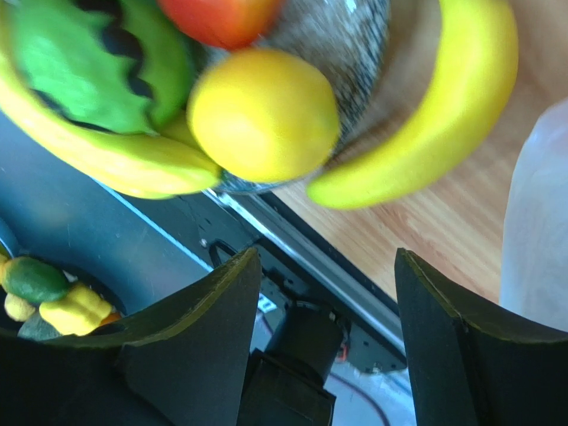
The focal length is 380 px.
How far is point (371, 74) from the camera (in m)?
0.180
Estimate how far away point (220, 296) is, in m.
0.096
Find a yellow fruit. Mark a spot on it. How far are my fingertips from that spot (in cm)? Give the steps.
Where the fingertips would meet: at (326, 255), depth ≈ 14.9 cm
Yellow fruit: at (262, 111), depth ≈ 16.4 cm
Forward = object depth − fingertip depth = 16.4 − 14.9 = 1.5 cm
Right of the fingertips ≈ -2.7 cm
Down from the fingertips ≈ -6.0 cm
Straight-line distance = √(forward² + right² + down²) = √(1.5² + (-2.7)² + (-6.0)²) = 6.7 cm
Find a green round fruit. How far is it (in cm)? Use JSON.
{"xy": [102, 57], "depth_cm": 16.9}
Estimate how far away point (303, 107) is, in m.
0.167
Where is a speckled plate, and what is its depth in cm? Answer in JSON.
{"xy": [331, 31], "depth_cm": 18.6}
